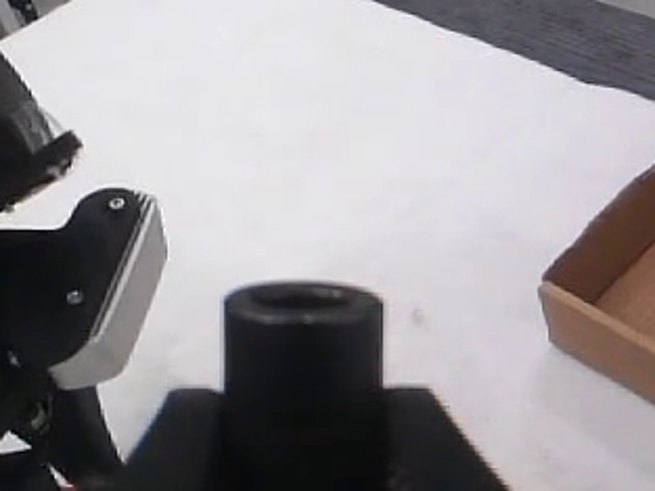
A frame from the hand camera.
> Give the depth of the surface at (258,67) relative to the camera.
694 mm, roughly.
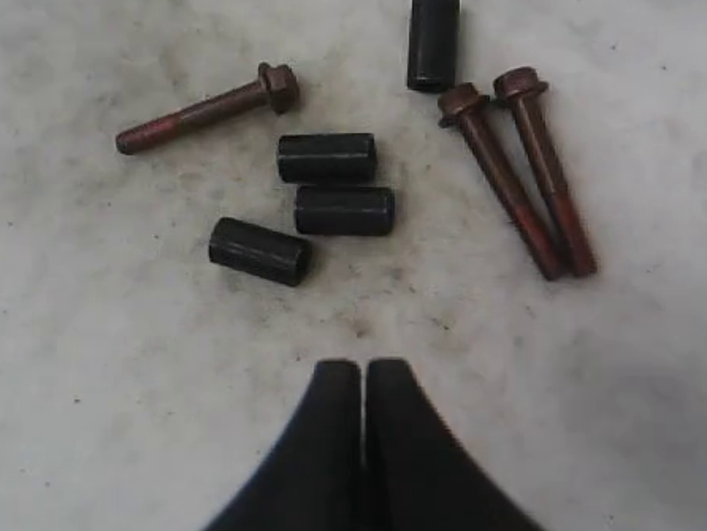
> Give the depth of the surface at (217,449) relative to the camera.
287 mm, roughly.
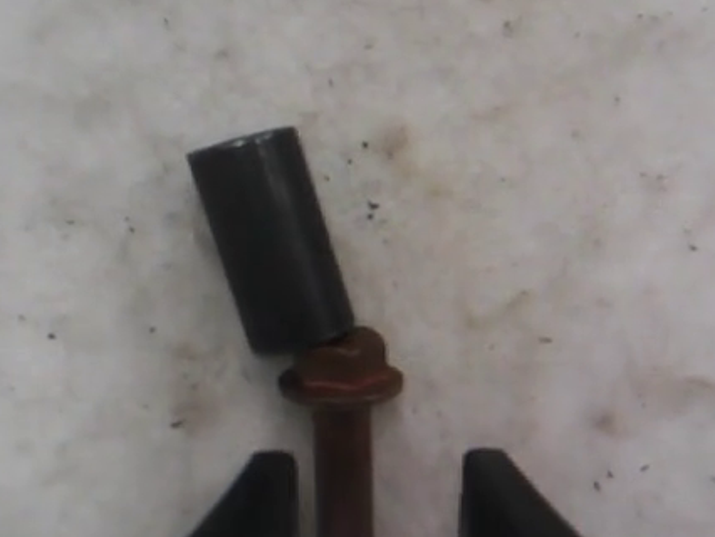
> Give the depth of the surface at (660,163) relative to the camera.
142 mm, roughly.
